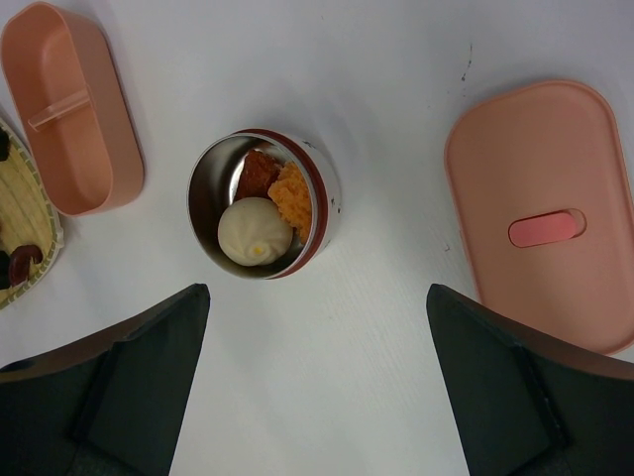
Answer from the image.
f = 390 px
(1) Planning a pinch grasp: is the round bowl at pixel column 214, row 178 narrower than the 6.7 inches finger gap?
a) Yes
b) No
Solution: a
